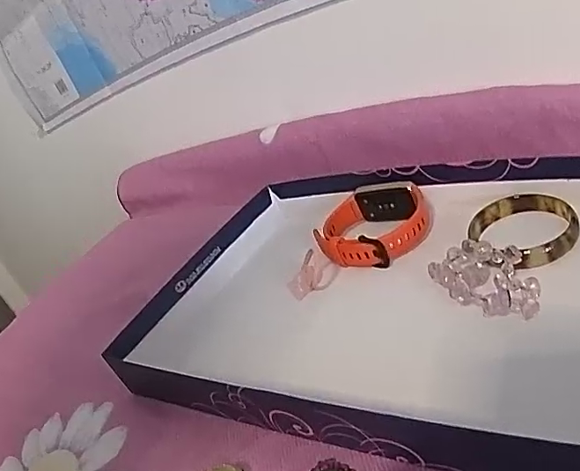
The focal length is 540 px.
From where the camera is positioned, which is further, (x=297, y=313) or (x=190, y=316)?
(x=190, y=316)

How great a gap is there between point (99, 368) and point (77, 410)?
1.54 inches

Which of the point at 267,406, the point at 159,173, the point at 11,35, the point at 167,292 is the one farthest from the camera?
the point at 11,35

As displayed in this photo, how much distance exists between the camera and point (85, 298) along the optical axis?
1.579 feet

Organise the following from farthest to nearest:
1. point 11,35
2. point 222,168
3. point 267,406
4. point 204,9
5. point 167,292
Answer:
point 11,35, point 222,168, point 204,9, point 167,292, point 267,406

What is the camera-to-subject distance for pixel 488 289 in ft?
0.798

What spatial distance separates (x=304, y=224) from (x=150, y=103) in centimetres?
31.1

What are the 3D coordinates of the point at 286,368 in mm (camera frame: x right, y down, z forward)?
(-2, 67, 266)

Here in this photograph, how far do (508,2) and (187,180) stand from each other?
1.268 feet

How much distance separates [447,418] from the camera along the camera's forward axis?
0.642 ft

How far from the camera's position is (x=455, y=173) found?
12.49 inches

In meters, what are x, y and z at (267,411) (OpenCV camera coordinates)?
(-0.010, 0.074, 0.219)

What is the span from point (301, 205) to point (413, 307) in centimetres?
16.0

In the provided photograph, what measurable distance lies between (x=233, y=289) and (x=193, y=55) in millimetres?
282

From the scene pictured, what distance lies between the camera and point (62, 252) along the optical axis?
104.9 centimetres

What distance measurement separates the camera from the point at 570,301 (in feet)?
0.717

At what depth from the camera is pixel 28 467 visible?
0.292 metres

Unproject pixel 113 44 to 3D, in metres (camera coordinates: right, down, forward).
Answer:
(-0.201, -0.230, 0.578)

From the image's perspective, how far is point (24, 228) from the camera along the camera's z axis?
3.639 feet

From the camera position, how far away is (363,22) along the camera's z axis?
1.319 ft

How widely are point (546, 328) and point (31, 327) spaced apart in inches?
18.36

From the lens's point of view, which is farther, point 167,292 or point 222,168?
point 222,168

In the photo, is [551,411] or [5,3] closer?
[551,411]
